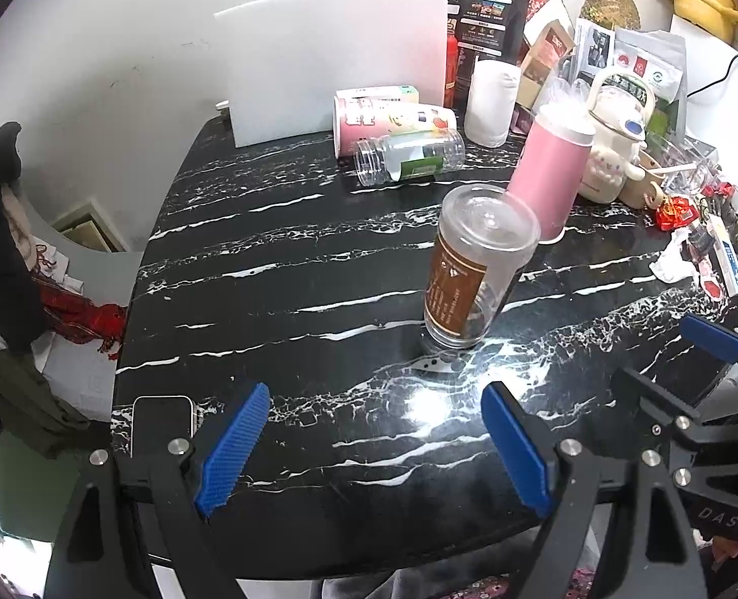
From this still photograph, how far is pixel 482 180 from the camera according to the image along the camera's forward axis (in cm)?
37.3

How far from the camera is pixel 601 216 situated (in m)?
0.336

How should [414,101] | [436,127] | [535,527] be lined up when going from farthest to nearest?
1. [414,101]
2. [436,127]
3. [535,527]

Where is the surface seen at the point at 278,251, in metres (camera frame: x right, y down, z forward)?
(-0.094, -0.050, 0.313)

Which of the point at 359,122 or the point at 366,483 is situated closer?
the point at 366,483

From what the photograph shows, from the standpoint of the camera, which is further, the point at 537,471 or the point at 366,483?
the point at 366,483

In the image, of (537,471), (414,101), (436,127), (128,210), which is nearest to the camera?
(537,471)

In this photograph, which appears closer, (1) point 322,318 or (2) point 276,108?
(1) point 322,318

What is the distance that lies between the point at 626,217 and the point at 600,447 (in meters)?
0.346

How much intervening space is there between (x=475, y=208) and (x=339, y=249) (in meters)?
0.172

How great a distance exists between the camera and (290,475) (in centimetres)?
19.7

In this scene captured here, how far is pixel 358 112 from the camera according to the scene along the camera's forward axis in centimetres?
33.9

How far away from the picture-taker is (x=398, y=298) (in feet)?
0.908

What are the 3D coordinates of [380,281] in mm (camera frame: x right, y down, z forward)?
(11, -17, 288)

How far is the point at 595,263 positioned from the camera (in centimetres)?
29.1

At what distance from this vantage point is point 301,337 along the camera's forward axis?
0.259 m

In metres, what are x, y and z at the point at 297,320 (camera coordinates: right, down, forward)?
(-0.063, 0.018, 0.268)

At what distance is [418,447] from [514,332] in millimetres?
129

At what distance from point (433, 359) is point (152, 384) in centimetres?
25.8

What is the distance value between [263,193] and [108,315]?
0.600 metres

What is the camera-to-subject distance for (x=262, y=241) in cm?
32.3

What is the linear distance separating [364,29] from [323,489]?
546 mm

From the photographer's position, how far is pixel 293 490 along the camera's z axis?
0.191 metres
